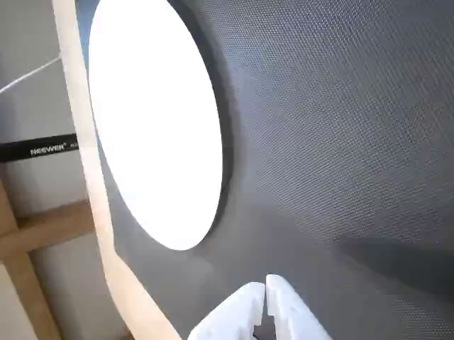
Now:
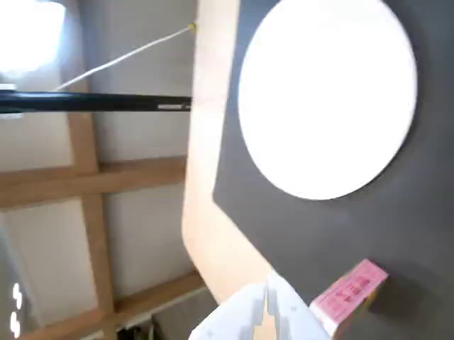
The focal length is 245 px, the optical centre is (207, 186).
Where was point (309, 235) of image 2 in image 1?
[192, 288]
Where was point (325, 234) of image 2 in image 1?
[202, 286]
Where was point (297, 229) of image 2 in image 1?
[181, 280]
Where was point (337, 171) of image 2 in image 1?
[184, 214]
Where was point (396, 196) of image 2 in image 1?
[239, 241]
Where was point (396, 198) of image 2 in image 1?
[239, 243]
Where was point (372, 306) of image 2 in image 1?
out of view
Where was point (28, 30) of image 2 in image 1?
out of view
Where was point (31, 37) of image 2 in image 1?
out of view
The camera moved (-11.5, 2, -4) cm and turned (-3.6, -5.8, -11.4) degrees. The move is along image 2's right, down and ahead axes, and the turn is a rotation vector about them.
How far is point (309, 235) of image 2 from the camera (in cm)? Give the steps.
Same point in image 1: (192, 288)
Lens distortion: small
With the camera's turn undone = (192, 288) rotated by (3.6, 5.8, 11.4) degrees = (199, 268)
Shift in x = 199 - 309 = -110 px
Pixels from centre = 199 - 207 = -8 px
Depth = (focal length * move right - pixels from centre * move ahead) / shift = (245 * (-11.5) - (-8) * (-4)) / (-110) = (-2817.5 - 32) / (-110) = -2849.5 / (-110) = 25.9 cm
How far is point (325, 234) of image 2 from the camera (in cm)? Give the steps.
Same point in image 1: (202, 286)
Lens distortion: small
With the camera's turn undone = (202, 286) rotated by (3.6, 5.8, 11.4) degrees = (209, 268)
Shift in x = 209 - 325 = -116 px
Pixels from centre = 209 - 207 = 2 px
Depth = (focal length * move right - pixels from centre * move ahead) / shift = (245 * (-11.5) - 2 * (-4)) / (-116) = (-2817.5 - (-8)) / (-116) = -2809.5 / (-116) = 24.2 cm
